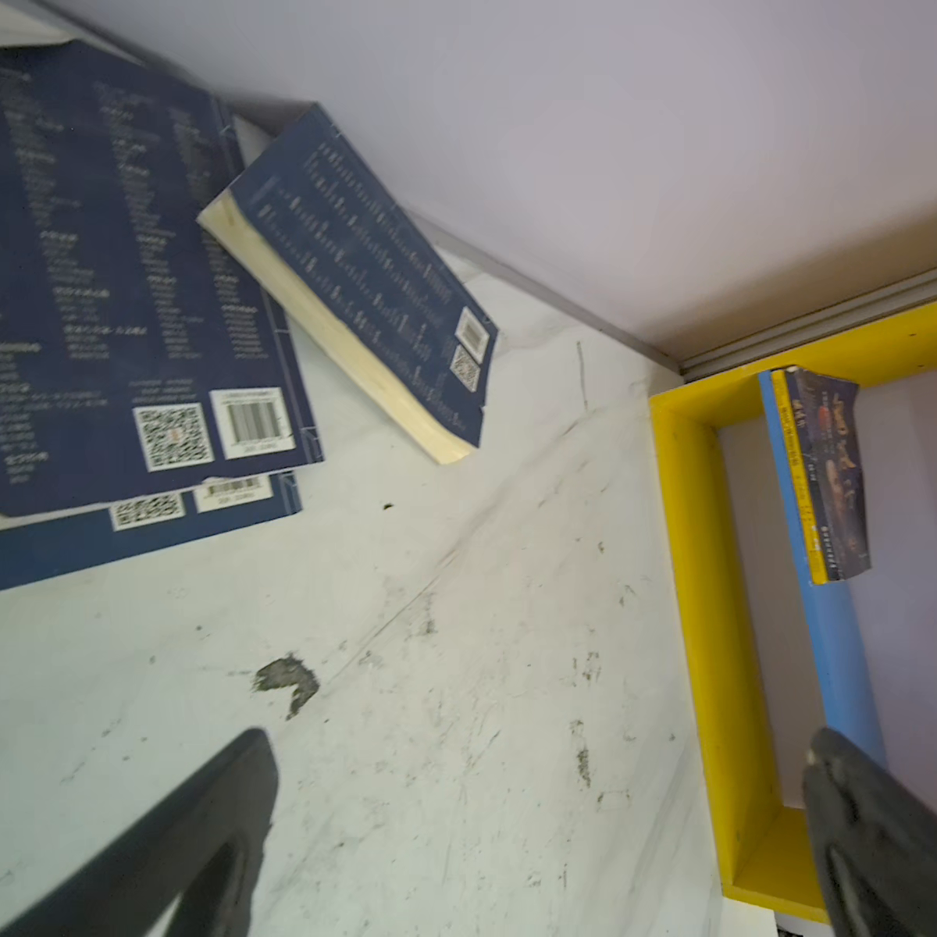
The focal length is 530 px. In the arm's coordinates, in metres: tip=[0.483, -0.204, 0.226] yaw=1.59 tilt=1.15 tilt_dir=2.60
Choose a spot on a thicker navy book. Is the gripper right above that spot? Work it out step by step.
Thicker navy book: at (361, 285)
Spot straight below the gripper: (150, 742)
Offset right in the image ≈ 0.036 m
Offset up in the image ≈ 0.221 m
Image right, in the arm's axes = (cos(yaw), sin(yaw)) = (cos(1.59), sin(1.59)) = (-0.019, 1.000)
Image up, in the arm's axes = (-sin(yaw), cos(yaw)) = (-1.000, -0.019)
Move = offset right × image right + offset up × image up = 0.036 × (-0.019, 1.000) + 0.221 × (-1.000, -0.019) = (-0.222, 0.032) m
New position = tip + move = (0.483, -0.204) + (-0.222, 0.032) = (0.261, -0.172) m
Length of the move = √((-0.222)² + 0.032²) = 0.224 m
Lined up (within 0.02 m)? 0.224 ≥ 0.02, so no
